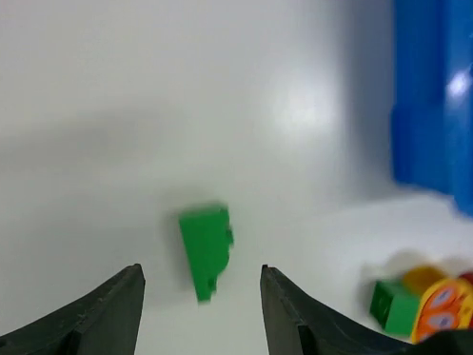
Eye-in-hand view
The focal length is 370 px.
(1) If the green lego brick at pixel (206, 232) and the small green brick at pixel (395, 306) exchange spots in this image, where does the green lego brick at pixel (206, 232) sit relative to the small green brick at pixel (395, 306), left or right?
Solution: right
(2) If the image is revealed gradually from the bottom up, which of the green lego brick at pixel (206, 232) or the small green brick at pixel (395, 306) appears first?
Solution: the small green brick
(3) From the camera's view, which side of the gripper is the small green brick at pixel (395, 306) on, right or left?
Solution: right
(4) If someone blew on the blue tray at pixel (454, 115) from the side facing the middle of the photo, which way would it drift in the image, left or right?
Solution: right
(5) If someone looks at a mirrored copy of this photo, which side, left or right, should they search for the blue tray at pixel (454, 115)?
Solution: left
